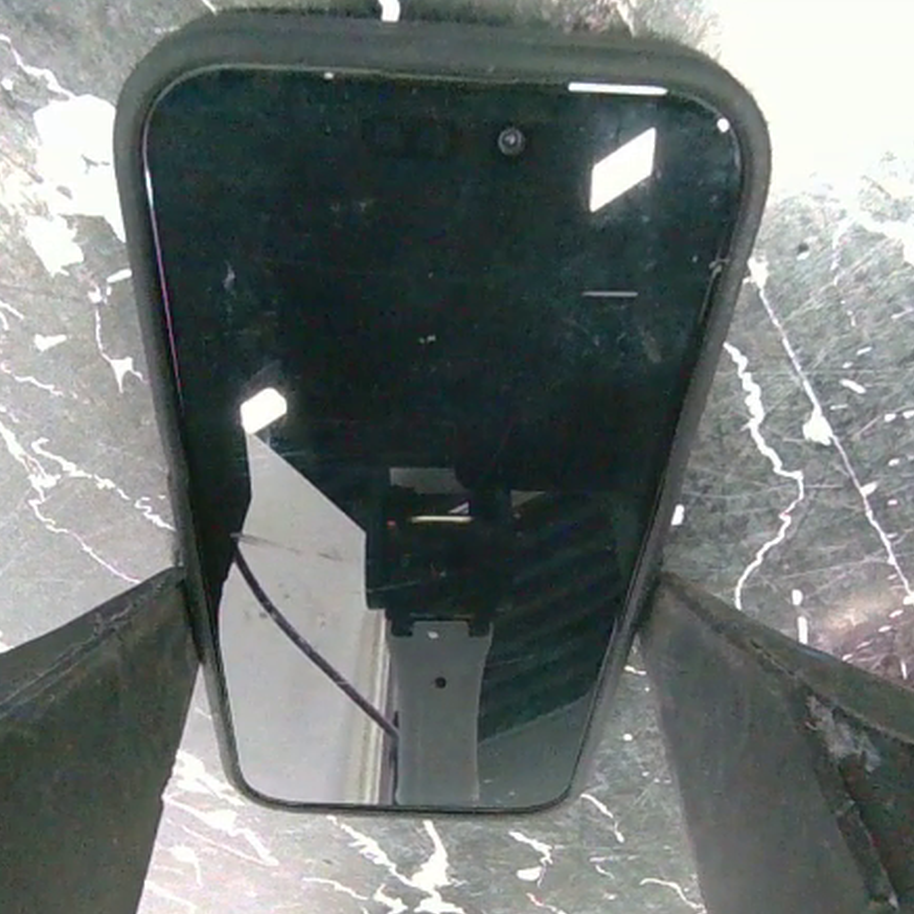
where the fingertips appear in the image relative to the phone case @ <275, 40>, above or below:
below
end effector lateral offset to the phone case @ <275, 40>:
1.5 centimetres left
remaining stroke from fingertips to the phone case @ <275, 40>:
1.3 centimetres
